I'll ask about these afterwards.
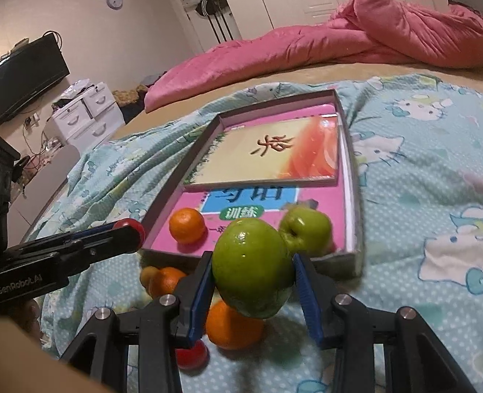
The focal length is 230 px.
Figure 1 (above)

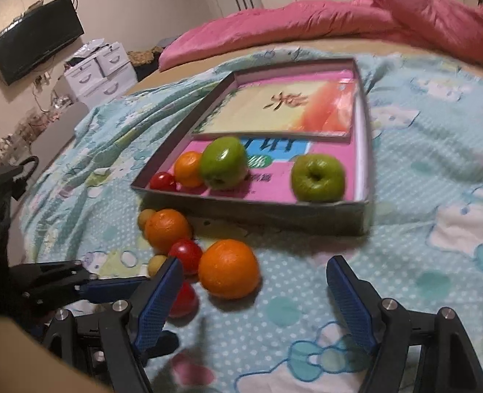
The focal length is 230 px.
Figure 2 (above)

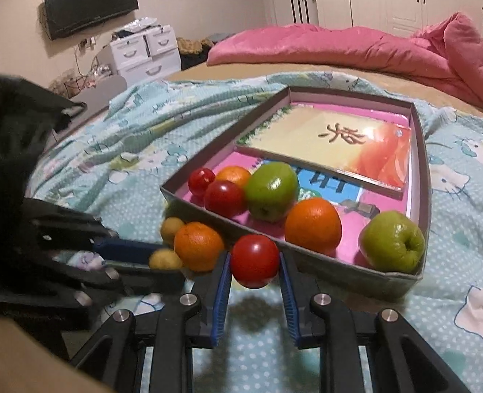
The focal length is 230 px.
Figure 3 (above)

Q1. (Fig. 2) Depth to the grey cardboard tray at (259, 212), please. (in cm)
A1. ~15.5cm

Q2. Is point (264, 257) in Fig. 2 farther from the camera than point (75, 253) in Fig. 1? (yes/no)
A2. yes

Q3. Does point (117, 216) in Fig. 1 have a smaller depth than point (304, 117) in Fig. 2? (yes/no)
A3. no

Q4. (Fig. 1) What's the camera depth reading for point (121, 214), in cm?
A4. ~31.3cm

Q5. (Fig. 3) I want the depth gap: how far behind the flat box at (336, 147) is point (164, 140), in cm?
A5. ~12.1cm

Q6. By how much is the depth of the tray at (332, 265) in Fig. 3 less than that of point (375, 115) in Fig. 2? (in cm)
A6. 9.3cm

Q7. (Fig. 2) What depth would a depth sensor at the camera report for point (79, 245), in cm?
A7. ~23.5cm

